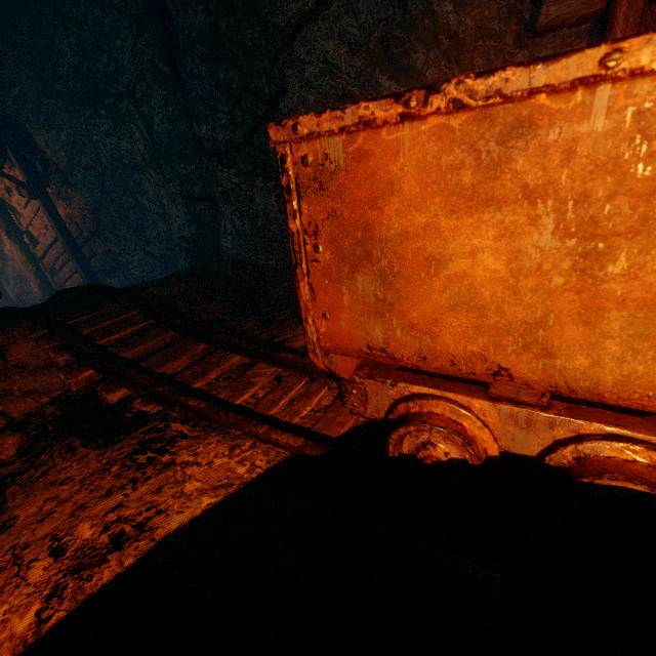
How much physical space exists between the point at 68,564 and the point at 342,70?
14.5 ft

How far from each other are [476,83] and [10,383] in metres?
3.30

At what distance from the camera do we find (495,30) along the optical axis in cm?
270

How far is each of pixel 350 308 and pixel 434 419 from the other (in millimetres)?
540

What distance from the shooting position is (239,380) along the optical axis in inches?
94.0

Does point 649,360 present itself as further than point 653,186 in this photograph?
Yes

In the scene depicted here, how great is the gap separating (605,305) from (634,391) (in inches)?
8.6

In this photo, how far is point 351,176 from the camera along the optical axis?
842mm

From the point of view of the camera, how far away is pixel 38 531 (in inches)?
54.6

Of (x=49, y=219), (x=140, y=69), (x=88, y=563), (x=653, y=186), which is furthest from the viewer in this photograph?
(x=49, y=219)

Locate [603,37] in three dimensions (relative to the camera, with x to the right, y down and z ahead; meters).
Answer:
(1.75, -1.85, 2.08)

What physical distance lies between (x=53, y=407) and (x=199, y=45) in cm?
434

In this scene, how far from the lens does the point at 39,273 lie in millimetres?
8383

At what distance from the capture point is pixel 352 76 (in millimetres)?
3488

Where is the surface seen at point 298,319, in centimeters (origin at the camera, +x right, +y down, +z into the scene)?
(-29, -9, 323)

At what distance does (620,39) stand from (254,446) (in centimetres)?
185

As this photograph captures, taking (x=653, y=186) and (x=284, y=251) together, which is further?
(x=284, y=251)

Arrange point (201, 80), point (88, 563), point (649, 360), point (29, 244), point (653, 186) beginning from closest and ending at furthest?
point (653, 186), point (649, 360), point (88, 563), point (201, 80), point (29, 244)

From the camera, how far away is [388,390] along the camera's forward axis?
139 centimetres

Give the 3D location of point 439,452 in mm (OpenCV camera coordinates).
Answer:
(411, 461, 1213)

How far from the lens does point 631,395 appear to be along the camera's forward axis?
738 millimetres

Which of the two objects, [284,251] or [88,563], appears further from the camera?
[284,251]

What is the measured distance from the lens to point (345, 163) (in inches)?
32.9
